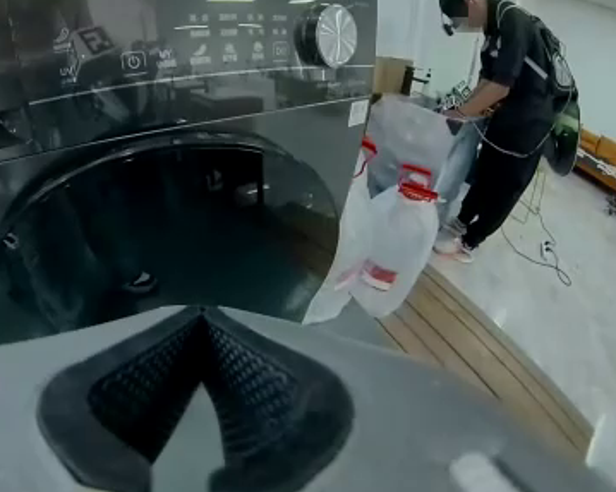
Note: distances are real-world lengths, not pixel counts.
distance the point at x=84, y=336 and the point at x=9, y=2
I get 219 millimetres.
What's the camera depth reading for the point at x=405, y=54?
Estimated at 1402 millimetres.
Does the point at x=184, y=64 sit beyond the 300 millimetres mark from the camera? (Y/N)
N.
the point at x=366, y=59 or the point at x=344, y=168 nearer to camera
The point at x=366, y=59, I think.
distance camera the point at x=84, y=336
I'd say 64 millimetres.
